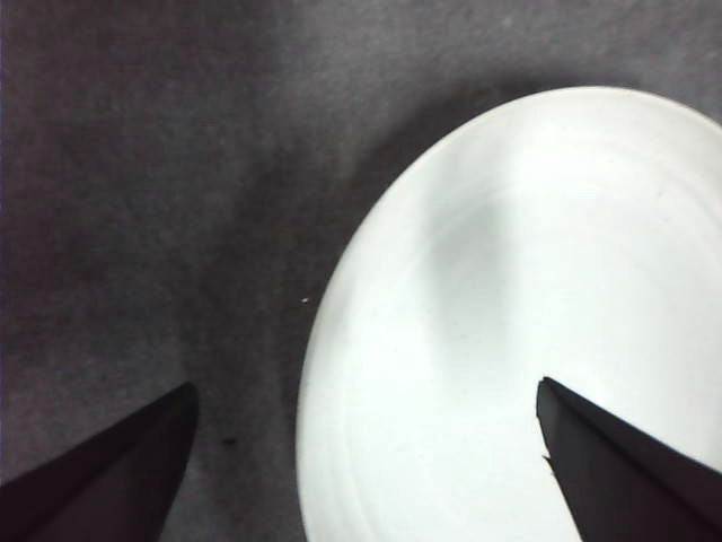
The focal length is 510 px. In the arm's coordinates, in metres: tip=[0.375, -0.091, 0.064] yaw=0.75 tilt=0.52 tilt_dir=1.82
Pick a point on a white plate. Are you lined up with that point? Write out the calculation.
White plate: pixel (547, 243)
Spot straight below the gripper: (348, 381)
Gap right in the image ~ 0.074 m
Gap up in the image ~ 0.044 m
Image right, in the arm's axes = (cos(yaw), sin(yaw)) = (cos(0.75), sin(0.75)) = (0.732, 0.682)
Image up, in the arm's axes = (-sin(yaw), cos(yaw)) = (-0.682, 0.732)
Move = gap right * image right + gap up * image up = 0.074 * (0.732, 0.682) + 0.044 * (-0.682, 0.732) = (0.024, 0.083) m
Goal = tip + move = (0.375, -0.091) + (0.024, 0.083) = (0.399, -0.008) m
Length of the move = sqrt(0.024**2 + 0.083**2) = 0.086 m
Lined up (within 0.02 m)? 0.086 >= 0.02, so no
